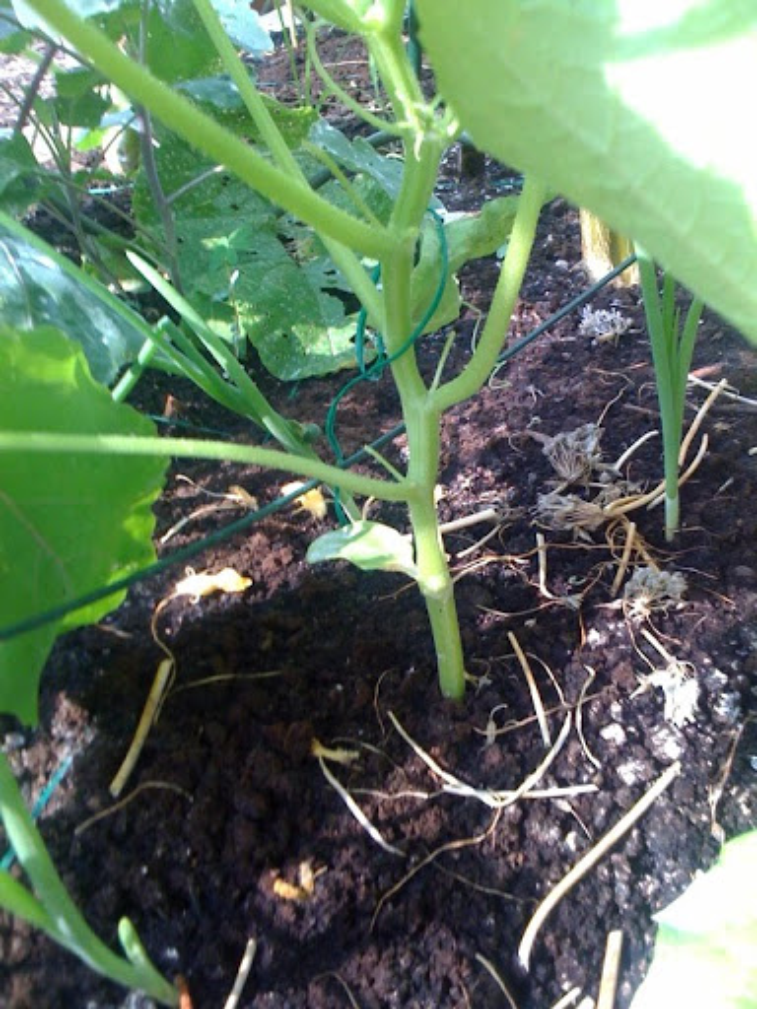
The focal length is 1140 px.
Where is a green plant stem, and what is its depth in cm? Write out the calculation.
Position in the image: (422, 414)
Edges: (393, 54), (452, 698)
Size in pixels = √((452 − 393)² + (698 − 54)²) = 647 px
True size ≈ 17.8 cm
Depth = focal length × true size / size in pixels = 1140 × 17.8 / 647 = 31.4 cm
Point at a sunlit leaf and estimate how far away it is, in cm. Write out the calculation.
Position in the image: (365, 548)
Edges: (312, 542), (412, 552)
Size in pixels = √((412 − 312)² + (552 − 542)²) = 100 px
True size ≈ 2.8 cm
Depth = focal length × true size / size in pixels = 1140 × 2.8 / 100 = 31.9 cm
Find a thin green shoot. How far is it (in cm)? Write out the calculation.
Position in the image: (669, 373)
Edges: (637, 247), (673, 538)
Size in pixels = √((673 − 637)² + (538 − 247)²) = 293 px
True size ≈ 9.4 cm
Depth = focal length × true size / size in pixels = 1140 × 9.4 / 293 = 36.6 cm
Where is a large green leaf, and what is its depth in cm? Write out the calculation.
Position in the image: (249, 270)
Edges: (156, 152), (332, 369)
Size in pixels = √((332 − 156)² + (369 − 152)²) = 279 px
True size ≈ 12.3 cm
Depth = focal length × true size / size in pixels = 1140 × 12.3 / 279 = 50.3 cm
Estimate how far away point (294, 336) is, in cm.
49.8
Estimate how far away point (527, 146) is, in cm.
19.2
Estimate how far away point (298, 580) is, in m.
0.397
